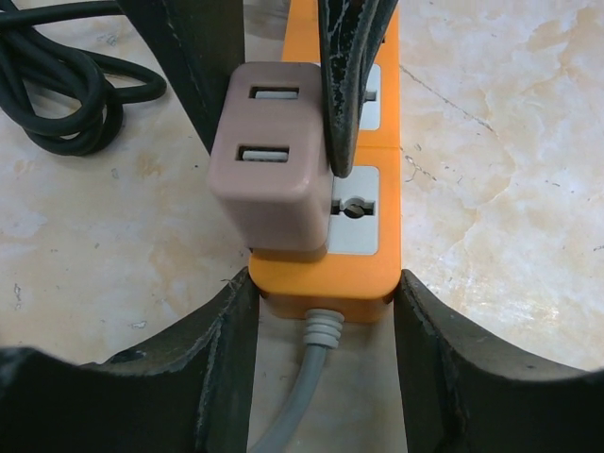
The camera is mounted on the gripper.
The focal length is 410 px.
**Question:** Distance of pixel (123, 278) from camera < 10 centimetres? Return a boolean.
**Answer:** false

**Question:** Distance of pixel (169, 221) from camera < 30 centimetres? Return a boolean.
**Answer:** true

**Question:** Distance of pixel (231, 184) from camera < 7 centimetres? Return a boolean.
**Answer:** false

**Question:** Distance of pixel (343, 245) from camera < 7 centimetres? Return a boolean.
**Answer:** false

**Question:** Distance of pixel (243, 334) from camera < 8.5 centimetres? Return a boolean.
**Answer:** false

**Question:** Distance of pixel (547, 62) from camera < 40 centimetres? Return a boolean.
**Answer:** true

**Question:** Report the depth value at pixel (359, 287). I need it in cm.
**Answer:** 12.2

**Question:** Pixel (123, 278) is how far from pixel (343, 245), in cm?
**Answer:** 9.5

